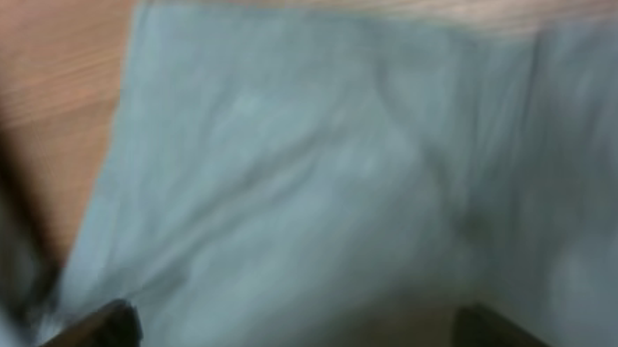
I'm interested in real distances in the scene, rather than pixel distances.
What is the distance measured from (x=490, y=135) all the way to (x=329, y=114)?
70 mm

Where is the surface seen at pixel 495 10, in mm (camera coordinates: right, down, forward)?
(79, -69, 191)

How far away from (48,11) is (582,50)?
0.914 ft

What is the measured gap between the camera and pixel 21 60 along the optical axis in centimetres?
26.3

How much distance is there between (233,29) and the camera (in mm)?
225

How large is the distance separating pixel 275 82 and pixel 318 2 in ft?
0.142

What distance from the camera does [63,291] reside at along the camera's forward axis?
250 millimetres

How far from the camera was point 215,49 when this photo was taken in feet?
0.745

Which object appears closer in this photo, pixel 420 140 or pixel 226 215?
pixel 420 140

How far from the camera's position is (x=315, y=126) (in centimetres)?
21.2

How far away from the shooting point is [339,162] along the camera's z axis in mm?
209

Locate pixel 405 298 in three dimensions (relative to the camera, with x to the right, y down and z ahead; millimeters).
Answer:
(42, 54, 199)

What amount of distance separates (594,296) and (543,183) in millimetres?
47

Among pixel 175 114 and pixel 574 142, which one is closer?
pixel 574 142

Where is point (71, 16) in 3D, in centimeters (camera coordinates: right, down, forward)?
(-13.7, -9.1, 25.3)

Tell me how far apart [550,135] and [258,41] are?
0.450 ft

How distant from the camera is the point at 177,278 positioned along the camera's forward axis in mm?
230

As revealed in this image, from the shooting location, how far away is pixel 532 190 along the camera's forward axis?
0.187 m

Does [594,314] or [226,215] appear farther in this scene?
[226,215]

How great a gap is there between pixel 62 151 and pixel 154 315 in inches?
4.23

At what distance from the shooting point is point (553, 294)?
0.184 meters
